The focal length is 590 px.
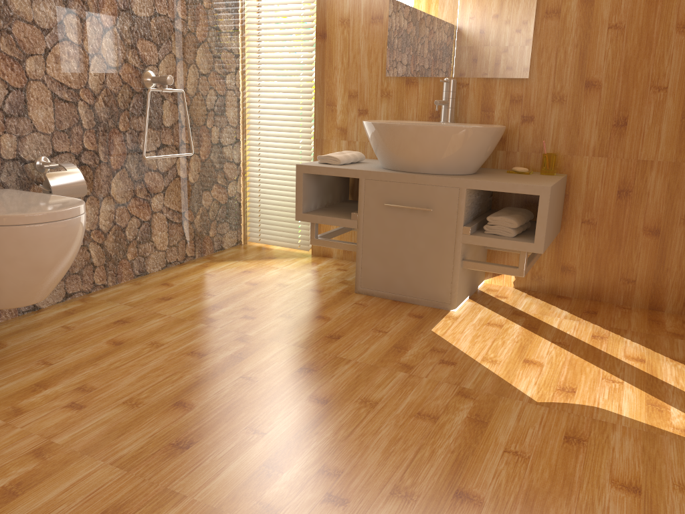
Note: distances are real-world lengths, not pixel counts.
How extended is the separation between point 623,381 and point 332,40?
2.14 meters

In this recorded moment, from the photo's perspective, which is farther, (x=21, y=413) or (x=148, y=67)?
(x=148, y=67)

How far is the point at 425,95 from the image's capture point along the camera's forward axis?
115 inches

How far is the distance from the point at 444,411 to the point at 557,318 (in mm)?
1012

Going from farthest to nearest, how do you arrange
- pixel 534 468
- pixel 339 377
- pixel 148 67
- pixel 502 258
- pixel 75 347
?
pixel 502 258, pixel 148 67, pixel 75 347, pixel 339 377, pixel 534 468

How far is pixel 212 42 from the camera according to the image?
10.1 ft

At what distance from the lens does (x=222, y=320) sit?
2367 mm

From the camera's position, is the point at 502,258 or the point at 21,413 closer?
the point at 21,413

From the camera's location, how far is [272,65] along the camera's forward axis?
129 inches

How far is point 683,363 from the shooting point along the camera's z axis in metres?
2.10

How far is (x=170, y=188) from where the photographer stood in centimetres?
295

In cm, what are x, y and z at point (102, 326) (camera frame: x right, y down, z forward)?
(-92, 26, 227)

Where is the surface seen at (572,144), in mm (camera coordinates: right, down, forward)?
(1029, -505, 2656)

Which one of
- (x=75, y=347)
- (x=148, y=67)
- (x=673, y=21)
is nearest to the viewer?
(x=75, y=347)

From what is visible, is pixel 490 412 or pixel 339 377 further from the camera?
pixel 339 377

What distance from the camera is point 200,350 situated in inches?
81.9

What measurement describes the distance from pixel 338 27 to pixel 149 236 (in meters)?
1.42

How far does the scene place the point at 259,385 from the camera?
1838 millimetres

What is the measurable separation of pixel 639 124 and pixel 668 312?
0.84m

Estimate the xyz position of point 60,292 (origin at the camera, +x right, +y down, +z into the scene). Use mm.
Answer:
(-1169, 148, 2459)

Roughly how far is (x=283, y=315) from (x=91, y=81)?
1.25 metres

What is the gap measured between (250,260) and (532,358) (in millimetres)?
1686

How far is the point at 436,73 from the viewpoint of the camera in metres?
2.86
